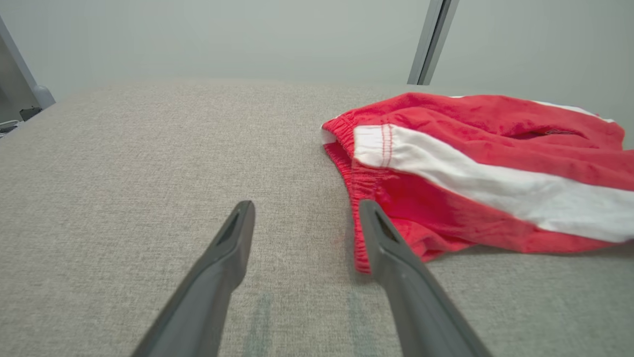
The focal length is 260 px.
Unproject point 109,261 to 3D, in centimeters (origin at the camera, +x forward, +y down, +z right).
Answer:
(15.1, 5.0, -12.5)

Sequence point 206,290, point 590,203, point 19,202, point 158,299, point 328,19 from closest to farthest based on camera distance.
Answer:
point 206,290 → point 158,299 → point 590,203 → point 19,202 → point 328,19

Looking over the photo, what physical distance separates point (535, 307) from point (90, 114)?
0.438 metres

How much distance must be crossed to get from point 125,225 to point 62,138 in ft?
0.546

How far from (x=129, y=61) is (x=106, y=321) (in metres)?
0.698

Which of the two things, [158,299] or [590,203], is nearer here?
[158,299]

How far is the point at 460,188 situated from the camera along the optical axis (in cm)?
14.5

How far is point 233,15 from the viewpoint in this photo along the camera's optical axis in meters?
0.581

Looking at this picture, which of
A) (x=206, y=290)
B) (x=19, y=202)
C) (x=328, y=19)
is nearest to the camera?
(x=206, y=290)

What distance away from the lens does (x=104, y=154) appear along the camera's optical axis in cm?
22.8

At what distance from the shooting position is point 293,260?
0.157 metres

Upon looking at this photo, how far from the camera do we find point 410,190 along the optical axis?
14.6cm

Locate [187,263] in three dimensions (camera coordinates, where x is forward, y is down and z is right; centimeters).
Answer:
(15.2, 5.0, -7.7)

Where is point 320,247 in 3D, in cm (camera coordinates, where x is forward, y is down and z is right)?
(16.4, 4.4, 0.2)

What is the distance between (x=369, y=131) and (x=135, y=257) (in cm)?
15.7

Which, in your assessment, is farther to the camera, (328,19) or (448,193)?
(328,19)

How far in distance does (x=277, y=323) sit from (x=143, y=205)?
128 millimetres

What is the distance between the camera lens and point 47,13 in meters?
0.536

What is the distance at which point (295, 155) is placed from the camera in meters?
0.233

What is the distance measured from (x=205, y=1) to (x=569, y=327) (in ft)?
2.391

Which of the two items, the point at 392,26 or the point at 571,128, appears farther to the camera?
the point at 392,26

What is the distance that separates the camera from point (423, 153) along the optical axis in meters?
0.142

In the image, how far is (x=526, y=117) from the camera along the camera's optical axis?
23.5cm
